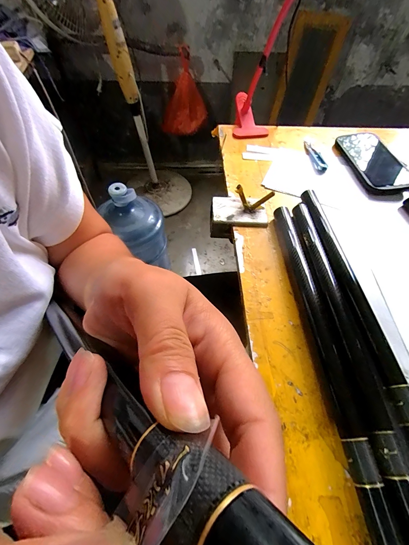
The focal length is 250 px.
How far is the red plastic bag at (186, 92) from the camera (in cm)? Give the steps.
Edges: (187, 46), (167, 133)
True size across the line of sight: about 45.0 cm
Size in pixels = sqrt((187 - 167)^2 + (133 - 46)^2) = 89 px
Depth = focal length * true size / size in pixels = 250 * 45.0 / 89 = 126.4 cm
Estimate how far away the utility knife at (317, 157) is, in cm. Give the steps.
Edges: (304, 141), (324, 173)
True size across the line of sight: about 7.2 cm
Size in pixels = sqrt((324 - 304)^2 + (173 - 141)^2) = 38 px
Depth = focal length * true size / size in pixels = 250 * 7.2 / 38 = 47.4 cm
